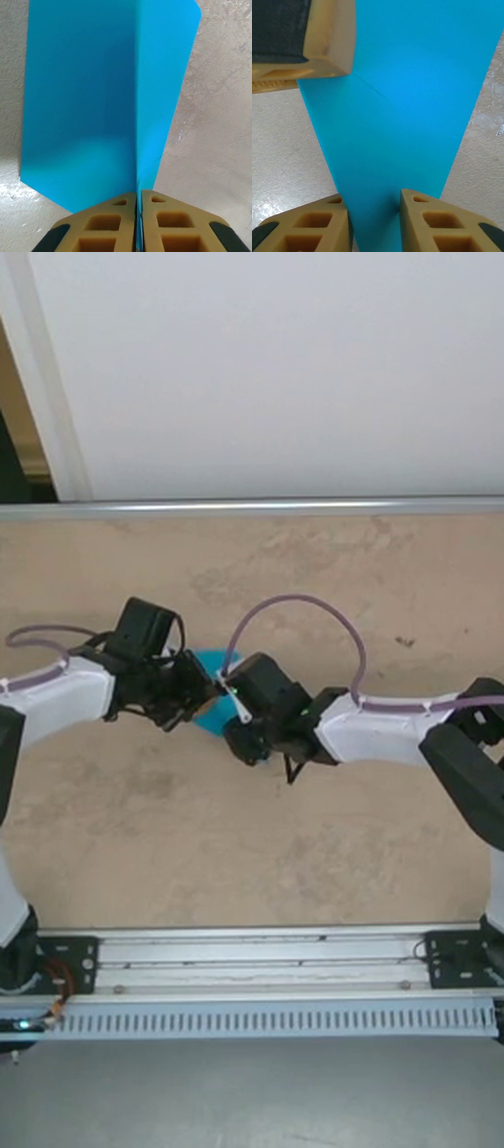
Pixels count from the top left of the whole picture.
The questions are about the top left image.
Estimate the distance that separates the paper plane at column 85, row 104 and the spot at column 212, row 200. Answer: 0.227 meters.
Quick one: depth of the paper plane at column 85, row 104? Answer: 0.102 meters.
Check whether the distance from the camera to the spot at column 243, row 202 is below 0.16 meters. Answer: Nope.
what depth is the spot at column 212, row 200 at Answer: 0.255 meters.
